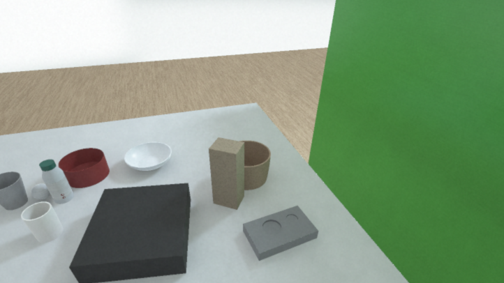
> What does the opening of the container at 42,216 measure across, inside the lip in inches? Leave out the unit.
1.9
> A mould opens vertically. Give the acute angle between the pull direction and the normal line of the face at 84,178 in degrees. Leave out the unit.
90
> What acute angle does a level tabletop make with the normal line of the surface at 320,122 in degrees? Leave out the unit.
0
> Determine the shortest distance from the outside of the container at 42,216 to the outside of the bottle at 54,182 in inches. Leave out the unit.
2.7
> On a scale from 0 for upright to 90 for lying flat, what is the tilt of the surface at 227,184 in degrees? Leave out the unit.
0
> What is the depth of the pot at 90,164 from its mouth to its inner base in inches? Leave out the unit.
1.9
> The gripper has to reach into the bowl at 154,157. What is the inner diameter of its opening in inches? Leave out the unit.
5.0
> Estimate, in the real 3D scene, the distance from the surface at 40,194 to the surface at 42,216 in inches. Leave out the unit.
6.1
